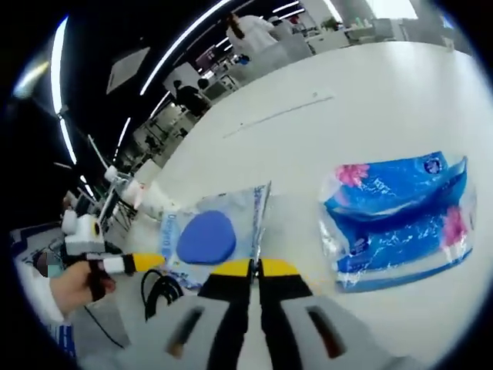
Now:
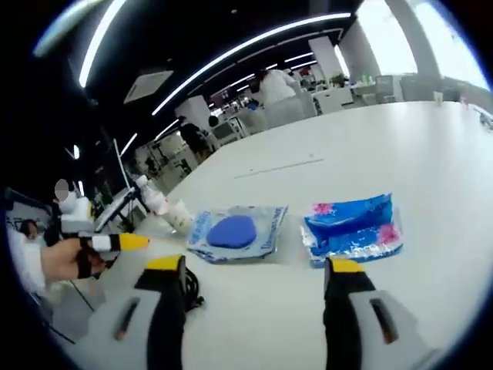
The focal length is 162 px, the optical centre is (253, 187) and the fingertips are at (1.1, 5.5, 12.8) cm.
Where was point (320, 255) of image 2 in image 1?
[353, 271]
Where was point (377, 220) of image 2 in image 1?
[441, 201]
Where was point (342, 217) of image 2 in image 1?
[394, 199]
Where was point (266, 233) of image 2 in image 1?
[248, 236]
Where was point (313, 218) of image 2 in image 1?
[342, 203]
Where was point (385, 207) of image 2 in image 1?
[457, 182]
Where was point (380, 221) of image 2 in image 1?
[443, 204]
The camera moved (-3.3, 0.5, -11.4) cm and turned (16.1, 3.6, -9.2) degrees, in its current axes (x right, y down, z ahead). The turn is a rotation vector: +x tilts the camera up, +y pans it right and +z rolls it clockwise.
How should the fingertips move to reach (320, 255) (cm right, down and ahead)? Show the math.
Match in image 1: (353, 271)
Lens distortion: too large to triangulate
Estimated depth ≈ 18.2 cm
Right of the camera ≈ 8.5 cm
Down from the camera ≈ 8.7 cm
Offset = (right, down, depth) - fingertips = (8.5, 8.7, 18.2) - (1.1, 5.5, 12.8) = (7.4, 3.2, 5.4) cm
Would closing now pinch that exact spot? no
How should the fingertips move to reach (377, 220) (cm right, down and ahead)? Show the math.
Match in image 1: (441, 201)
Lens distortion: too large to triangulate
Estimated depth ≈ 16.7 cm
Right of the camera ≈ 16.7 cm
Down from the camera ≈ 4.4 cm
Offset = (right, down, depth) - fingertips = (16.7, 4.4, 16.7) - (1.1, 5.5, 12.8) = (15.6, -1.1, 3.9) cm
Would closing now pinch that exact spot? no
